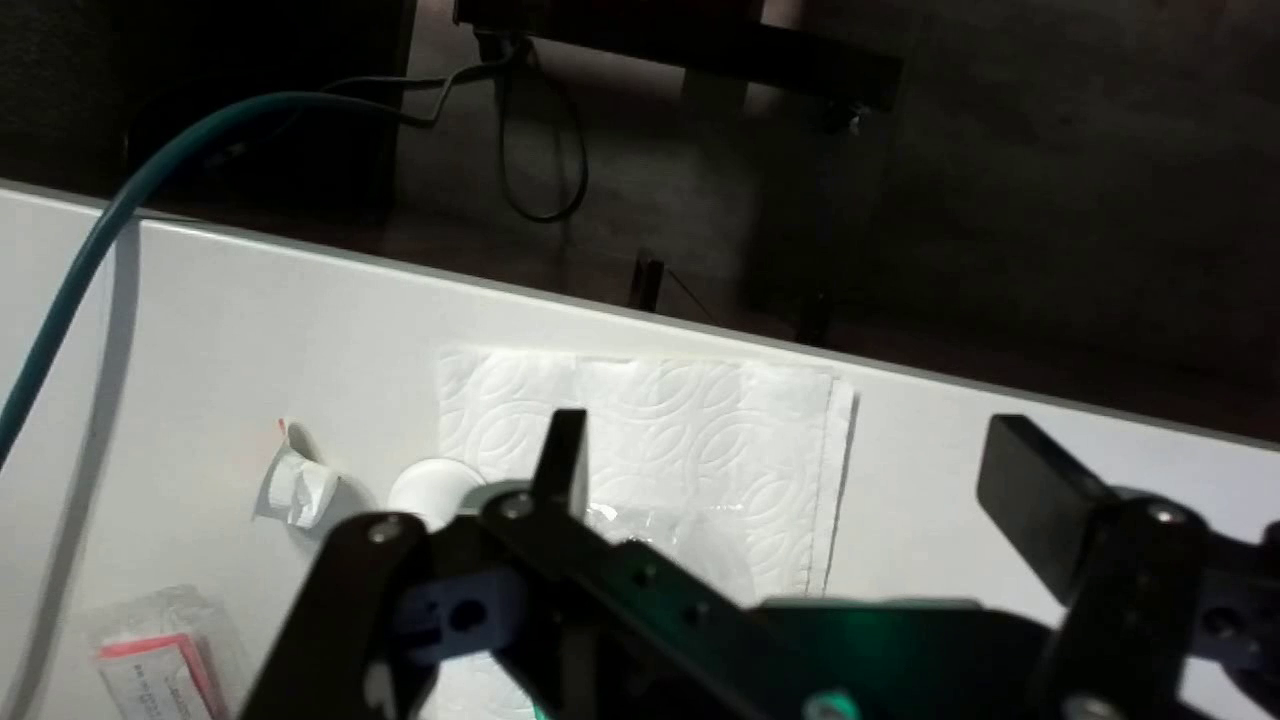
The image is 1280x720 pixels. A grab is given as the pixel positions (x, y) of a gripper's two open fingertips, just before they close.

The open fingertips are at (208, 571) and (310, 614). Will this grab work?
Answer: No

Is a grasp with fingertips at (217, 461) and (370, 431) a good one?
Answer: No

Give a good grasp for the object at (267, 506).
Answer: [[234, 484], [356, 531]]

